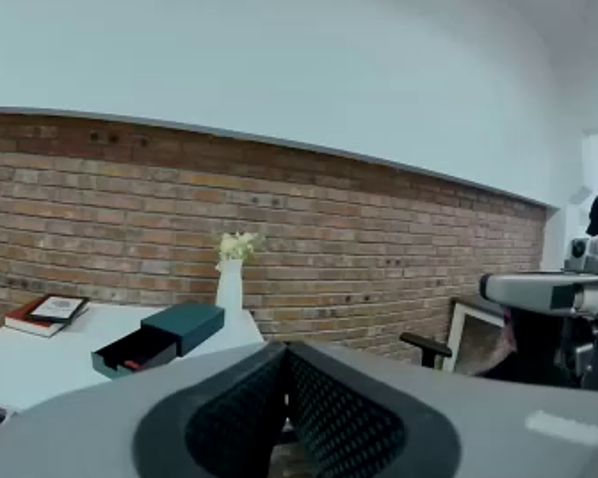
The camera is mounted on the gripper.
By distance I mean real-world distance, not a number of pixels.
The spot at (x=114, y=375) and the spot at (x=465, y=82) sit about 194 centimeters from each other.
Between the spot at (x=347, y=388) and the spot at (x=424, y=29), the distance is 167 centimeters.
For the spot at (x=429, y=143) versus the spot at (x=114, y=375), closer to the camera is the spot at (x=114, y=375).
